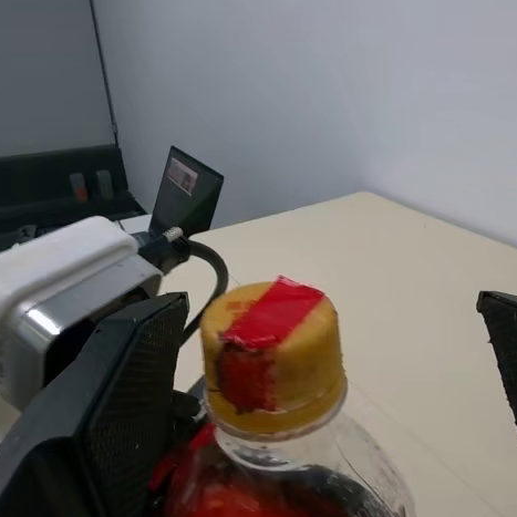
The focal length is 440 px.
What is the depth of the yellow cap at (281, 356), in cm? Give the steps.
Actual span ≈ 2.7 cm
Edges: (204, 364), (340, 351)
Span in pixels = √((340 − 204)² + (364 − 351)²) = 137 px
Distance = focal length × actual span / span in pixels = 440 × 2.7 / 137 = 8.7 cm
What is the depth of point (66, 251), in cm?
12.0
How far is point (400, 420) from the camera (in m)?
0.354
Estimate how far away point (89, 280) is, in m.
0.118
